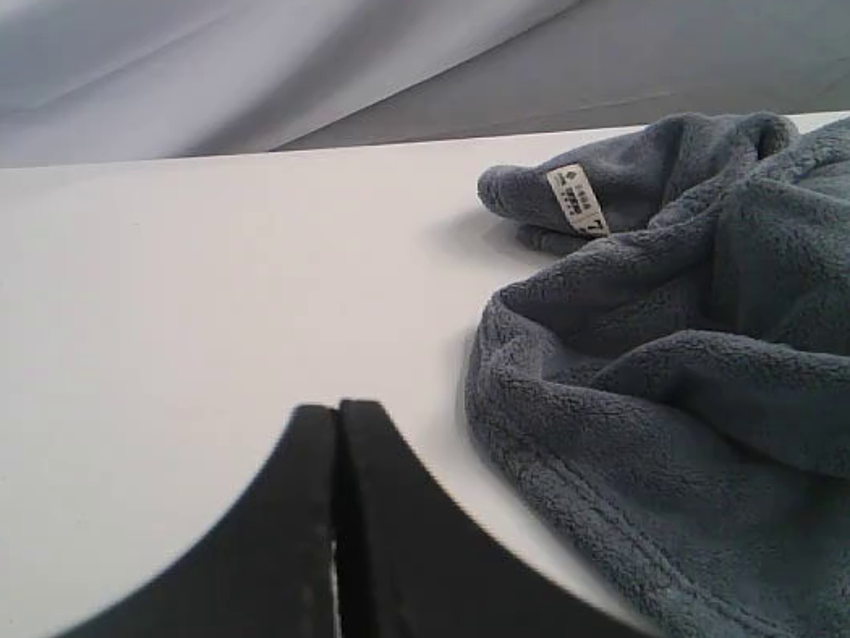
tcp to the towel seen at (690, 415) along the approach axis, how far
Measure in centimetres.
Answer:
18.9 cm
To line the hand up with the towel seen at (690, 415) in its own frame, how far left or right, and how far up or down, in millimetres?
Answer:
right by 146 mm, down by 96 mm
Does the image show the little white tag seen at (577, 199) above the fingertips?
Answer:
yes
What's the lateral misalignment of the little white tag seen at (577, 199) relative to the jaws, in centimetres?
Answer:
right by 14.1 cm
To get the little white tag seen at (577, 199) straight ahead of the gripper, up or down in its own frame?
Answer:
down
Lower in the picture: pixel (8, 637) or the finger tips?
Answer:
pixel (8, 637)
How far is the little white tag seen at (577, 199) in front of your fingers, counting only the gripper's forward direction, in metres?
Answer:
0.350 m
